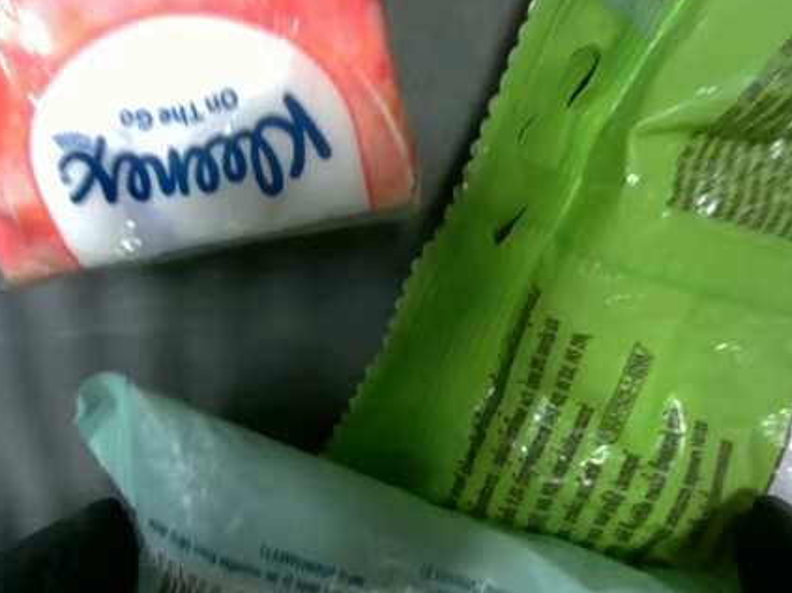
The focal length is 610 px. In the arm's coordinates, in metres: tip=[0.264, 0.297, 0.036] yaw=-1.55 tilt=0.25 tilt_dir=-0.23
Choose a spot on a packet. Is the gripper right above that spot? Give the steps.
Packet: at (173, 113)
Spot straight below the gripper: (433, 532)
Error right in the picture ≈ -0.030 m
Error up in the picture ≈ 0.061 m
Picture right, in the arm's axes = (cos(yaw), sin(yaw)) = (cos(-1.55), sin(-1.55)) = (0.021, -1.000)
Picture up, in the arm's axes = (-sin(yaw), cos(yaw)) = (1.000, 0.021)
Move = error right × picture right + error up × picture up = -0.030 × (0.021, -1.000) + 0.061 × (1.000, 0.021) = (0.060, 0.031) m
Goal = tip + move = (0.264, 0.297) + (0.060, 0.031) = (0.324, 0.328) m
Length of the move = √(0.060² + 0.031²) = 0.068 m
Lined up (within 0.02 m)? 0.068 ≥ 0.02, so no
